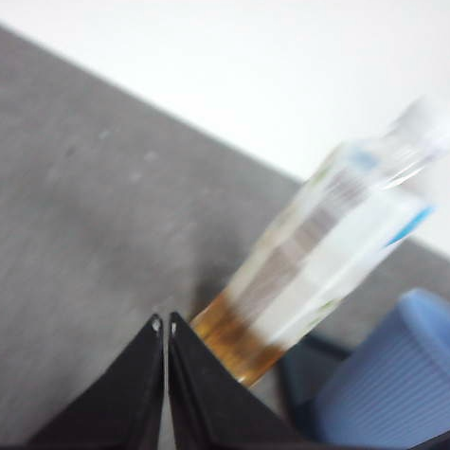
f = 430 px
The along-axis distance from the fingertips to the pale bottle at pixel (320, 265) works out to 12.4 cm.
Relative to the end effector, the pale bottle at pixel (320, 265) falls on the right.
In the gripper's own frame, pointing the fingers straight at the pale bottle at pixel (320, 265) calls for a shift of 9.0 cm to the right and 4.1 cm down.
